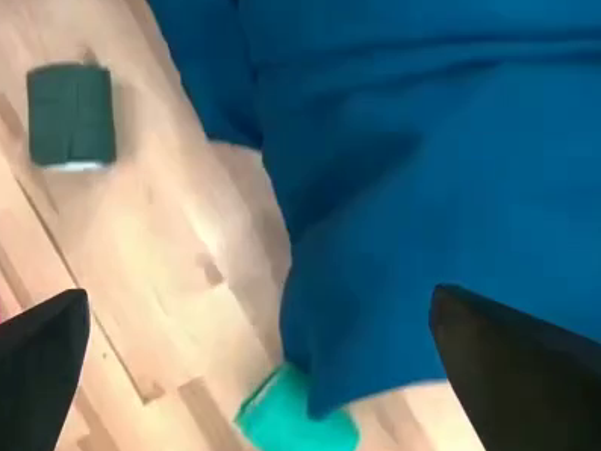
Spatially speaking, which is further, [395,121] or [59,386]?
[395,121]

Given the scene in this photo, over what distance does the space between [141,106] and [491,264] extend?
204mm

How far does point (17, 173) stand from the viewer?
0.292 meters

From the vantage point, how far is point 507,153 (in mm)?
199

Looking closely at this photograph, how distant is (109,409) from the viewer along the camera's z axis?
0.983 ft

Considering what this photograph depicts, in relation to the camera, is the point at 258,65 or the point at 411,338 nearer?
the point at 411,338

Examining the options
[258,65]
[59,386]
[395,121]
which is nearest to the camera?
[59,386]

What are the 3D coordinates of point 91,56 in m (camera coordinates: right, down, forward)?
(-0.126, -0.103, 0.283)

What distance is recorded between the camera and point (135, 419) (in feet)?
0.981

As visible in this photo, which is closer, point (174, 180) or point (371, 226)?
point (371, 226)

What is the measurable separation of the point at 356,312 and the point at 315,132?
0.255 feet

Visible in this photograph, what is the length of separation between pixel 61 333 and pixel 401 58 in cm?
15.6

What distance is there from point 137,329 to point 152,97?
142mm

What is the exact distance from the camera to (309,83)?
208 mm

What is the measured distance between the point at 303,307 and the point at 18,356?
6.04 inches

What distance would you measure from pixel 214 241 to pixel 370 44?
145 mm

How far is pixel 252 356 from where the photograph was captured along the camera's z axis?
0.290 meters

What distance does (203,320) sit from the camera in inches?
11.45

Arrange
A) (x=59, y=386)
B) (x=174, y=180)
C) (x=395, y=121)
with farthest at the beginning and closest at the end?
(x=174, y=180), (x=395, y=121), (x=59, y=386)

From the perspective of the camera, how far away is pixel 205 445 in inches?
11.68

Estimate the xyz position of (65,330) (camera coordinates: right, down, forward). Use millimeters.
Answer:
(-44, 20, 87)

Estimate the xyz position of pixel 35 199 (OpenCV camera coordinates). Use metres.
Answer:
(-0.169, -0.017, 0.293)

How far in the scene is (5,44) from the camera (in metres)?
0.285
